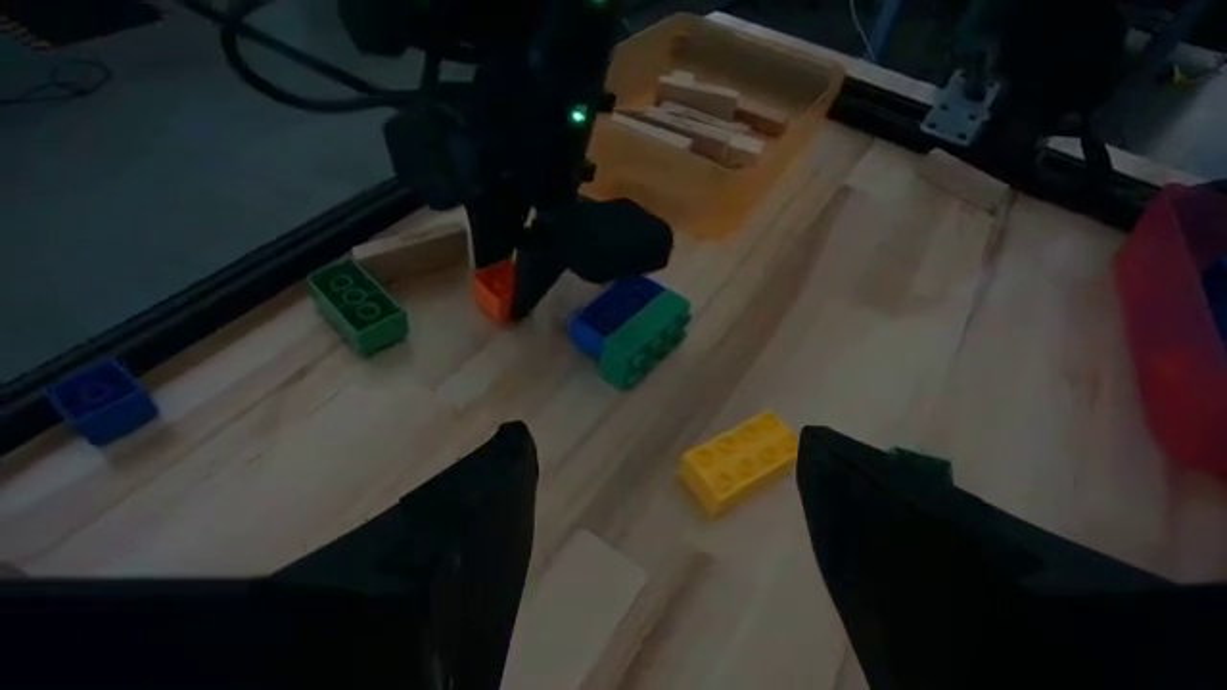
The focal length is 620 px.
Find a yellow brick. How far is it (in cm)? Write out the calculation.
Location: (748, 457)
Edges: (724, 434), (758, 488)
Apparent size = √((758 − 724)² + (488 − 434)²) = 64 px
Actual size ≈ 3.3 cm
Depth = focal length × actual size ÷ apparent size = 620 × 3.3 ÷ 64 = 32.0 cm
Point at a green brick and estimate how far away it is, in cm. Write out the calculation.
Location: (355, 303)
Edges: (336, 328), (378, 286)
Apparent size = √((378 − 336)² + (328 − 286)²) = 59 px
Actual size ≈ 3.6 cm
Depth = focal length × actual size ÷ apparent size = 620 × 3.6 ÷ 59 = 37.8 cm
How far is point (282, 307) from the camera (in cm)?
39.0
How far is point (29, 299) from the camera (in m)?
1.424
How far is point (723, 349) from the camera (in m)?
0.409
